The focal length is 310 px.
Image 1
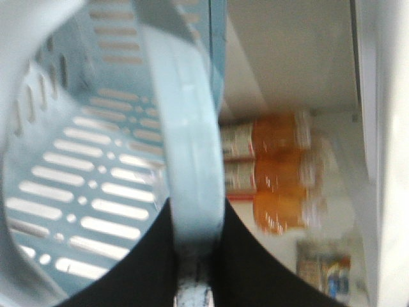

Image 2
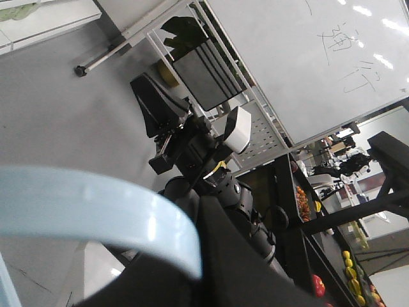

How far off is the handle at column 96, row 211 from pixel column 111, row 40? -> Somewhere around 249.4 cm.
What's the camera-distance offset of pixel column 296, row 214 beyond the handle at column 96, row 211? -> It's 164.3 cm farther away.
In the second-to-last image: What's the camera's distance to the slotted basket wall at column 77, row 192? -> Close to 28.3 cm.
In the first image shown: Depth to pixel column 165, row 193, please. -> Roughly 25.2 cm from the viewpoint.
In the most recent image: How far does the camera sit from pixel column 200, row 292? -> Approximately 8.5 cm.
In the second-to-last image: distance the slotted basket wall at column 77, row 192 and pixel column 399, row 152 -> My estimate is 24.7 cm.
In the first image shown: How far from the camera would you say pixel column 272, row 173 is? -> 55.1 cm.
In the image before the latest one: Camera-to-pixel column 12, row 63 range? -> I'd say 8.2 cm.
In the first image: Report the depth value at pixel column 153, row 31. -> The depth is 8.2 cm.
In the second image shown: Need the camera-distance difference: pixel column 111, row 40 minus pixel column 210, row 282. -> Around 227.5 cm deeper.
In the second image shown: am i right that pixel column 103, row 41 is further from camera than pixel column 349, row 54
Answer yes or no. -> yes
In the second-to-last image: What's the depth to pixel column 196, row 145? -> Estimated at 8.2 cm.
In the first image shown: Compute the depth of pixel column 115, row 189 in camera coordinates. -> 27.6 cm.
